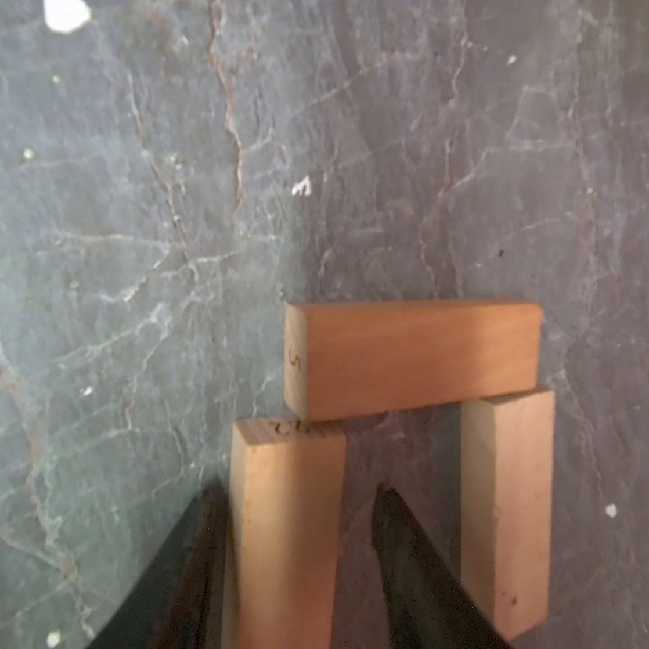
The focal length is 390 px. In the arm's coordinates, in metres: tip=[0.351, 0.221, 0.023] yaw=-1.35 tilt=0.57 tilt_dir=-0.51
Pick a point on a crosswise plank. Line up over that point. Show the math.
Crosswise plank: at (412, 353)
Spot straight below the gripper: (293, 516)
Offset right in the picture ≈ 0.031 m
Offset up in the picture ≈ 0.036 m
Picture right, in the arm's axes = (cos(yaw), sin(yaw)) = (cos(-1.35), sin(-1.35)) = (0.219, -0.976)
Picture up, in the arm's axes = (-sin(yaw), cos(yaw)) = (0.976, 0.219)
Move = offset right × picture right + offset up × picture up = 0.031 × (0.219, -0.976) + 0.036 × (0.976, 0.219) = (0.042, -0.022) m
Goal = tip + move = (0.351, 0.221) + (0.042, -0.022) = (0.393, 0.199) m
Length of the move = √(0.042² + (-0.022)²) = 0.047 m
Lined up before moving (within 0.02 m)? 0.047 ≥ 0.02, so no
